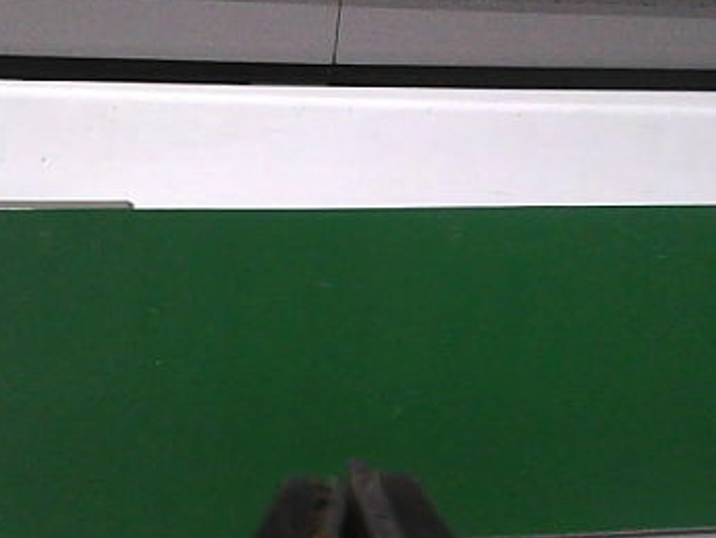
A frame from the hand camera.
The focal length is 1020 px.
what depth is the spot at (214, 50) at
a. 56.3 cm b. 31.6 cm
a
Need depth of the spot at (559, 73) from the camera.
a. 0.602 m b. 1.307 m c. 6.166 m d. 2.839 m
a
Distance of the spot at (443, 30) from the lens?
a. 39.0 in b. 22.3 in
b
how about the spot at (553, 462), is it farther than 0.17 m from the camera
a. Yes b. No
a
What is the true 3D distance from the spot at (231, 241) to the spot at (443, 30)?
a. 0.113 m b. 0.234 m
b
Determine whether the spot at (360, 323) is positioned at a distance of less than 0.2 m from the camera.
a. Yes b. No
b
